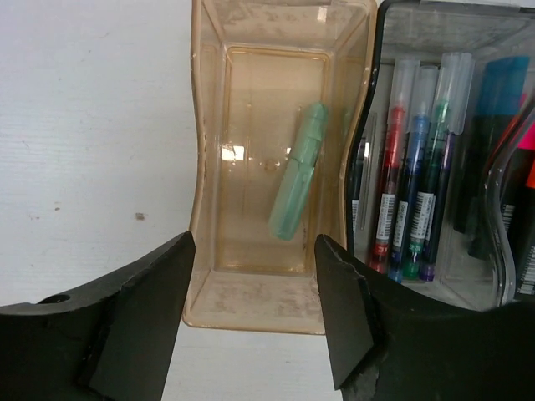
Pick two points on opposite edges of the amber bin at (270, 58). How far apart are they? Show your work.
Real size ≈ 7.8 cm
Edges: (198, 161), (345, 167)
Apparent size = √((345 − 198)² + (167 − 161)²) = 147 px
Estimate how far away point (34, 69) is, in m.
0.203
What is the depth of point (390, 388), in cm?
6.9
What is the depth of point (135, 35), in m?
0.200
